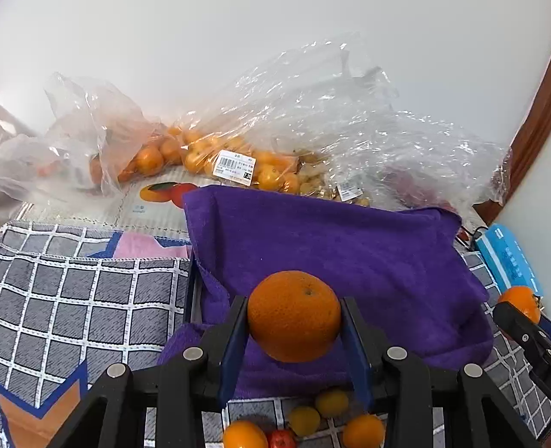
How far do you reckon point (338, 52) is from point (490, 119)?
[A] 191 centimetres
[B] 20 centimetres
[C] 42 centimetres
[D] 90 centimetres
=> C
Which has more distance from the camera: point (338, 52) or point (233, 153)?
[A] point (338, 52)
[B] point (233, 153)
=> B
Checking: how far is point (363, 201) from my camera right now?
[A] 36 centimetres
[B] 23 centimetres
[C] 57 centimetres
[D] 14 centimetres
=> A
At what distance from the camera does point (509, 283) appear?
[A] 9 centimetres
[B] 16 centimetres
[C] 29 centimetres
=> C
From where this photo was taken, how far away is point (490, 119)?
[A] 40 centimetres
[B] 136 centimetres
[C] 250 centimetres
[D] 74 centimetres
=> A
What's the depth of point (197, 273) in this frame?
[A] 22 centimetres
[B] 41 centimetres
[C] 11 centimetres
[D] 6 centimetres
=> A
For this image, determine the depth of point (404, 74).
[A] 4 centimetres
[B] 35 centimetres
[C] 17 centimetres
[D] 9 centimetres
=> B
